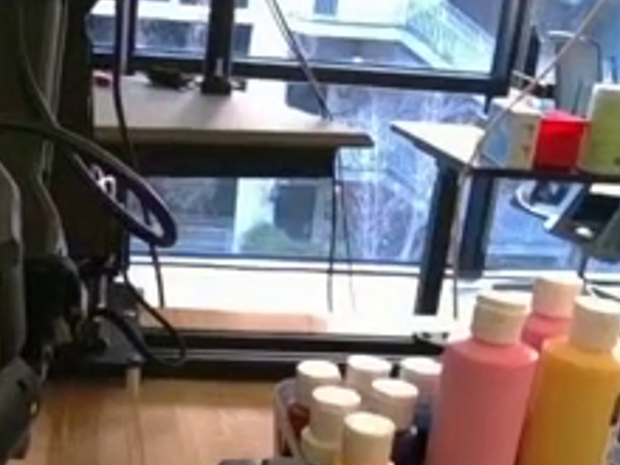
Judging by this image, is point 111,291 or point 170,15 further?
point 170,15

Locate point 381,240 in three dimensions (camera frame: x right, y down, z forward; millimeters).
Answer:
(268, 41, 3666)

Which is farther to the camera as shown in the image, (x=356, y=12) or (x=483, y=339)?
(x=356, y=12)

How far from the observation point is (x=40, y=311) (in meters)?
0.362

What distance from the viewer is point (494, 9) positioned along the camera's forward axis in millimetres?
3734

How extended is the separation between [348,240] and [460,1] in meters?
1.000

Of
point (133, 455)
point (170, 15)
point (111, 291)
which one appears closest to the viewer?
point (133, 455)

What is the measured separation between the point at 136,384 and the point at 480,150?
1851 mm

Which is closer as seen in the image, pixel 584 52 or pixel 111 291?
pixel 111 291

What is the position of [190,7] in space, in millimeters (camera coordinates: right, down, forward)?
(-427, -778, 3259)

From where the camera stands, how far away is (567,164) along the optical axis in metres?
2.406

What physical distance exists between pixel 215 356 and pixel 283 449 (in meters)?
0.244

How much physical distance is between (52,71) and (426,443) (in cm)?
29.5

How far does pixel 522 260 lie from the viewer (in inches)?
150.00

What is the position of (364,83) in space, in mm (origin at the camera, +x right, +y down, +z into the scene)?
(197, -569, 3694)

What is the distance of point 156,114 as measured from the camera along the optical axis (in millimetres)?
1273

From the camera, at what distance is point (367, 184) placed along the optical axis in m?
3.613

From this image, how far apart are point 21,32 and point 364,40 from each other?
3.320m

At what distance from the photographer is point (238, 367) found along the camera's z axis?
0.775m

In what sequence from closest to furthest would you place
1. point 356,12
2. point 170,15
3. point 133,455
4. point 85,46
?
point 85,46 < point 133,455 < point 170,15 < point 356,12

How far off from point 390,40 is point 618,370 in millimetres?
3280

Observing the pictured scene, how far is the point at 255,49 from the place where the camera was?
3.562m

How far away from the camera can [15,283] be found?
0.307m
